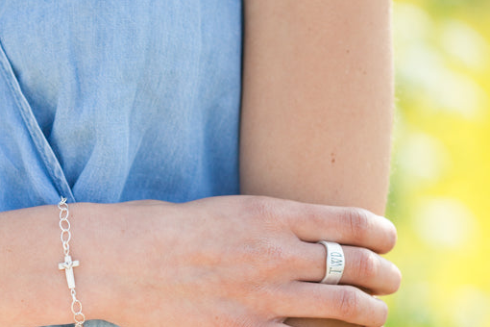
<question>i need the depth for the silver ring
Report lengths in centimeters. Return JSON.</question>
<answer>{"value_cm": 52.5}</answer>
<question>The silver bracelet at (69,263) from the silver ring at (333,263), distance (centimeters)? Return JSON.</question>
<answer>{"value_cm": 12.2}</answer>
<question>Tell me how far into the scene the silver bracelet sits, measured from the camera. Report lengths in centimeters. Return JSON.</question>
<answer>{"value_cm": 51.6}</answer>
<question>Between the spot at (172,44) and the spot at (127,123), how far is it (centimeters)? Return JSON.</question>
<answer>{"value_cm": 4.3}</answer>
